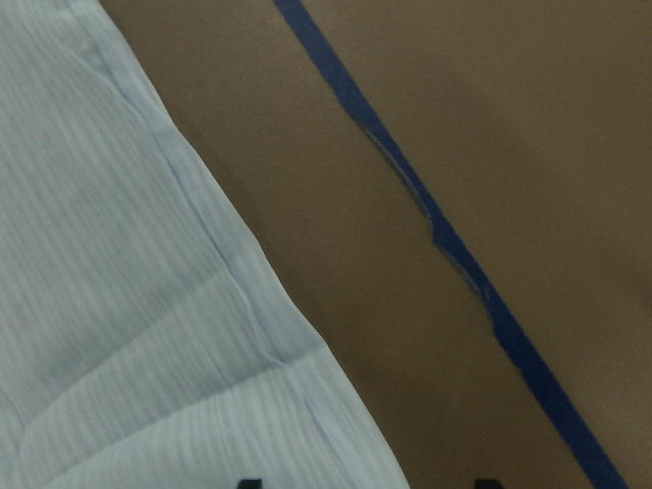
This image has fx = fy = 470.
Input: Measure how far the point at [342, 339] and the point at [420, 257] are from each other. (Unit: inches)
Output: 1.7 inches.
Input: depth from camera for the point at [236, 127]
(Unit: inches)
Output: 7.9 inches.
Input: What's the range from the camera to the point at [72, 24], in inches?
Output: 8.4 inches.
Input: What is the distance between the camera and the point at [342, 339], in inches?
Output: 7.3 inches.
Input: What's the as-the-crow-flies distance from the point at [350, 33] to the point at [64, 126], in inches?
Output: 5.2 inches.
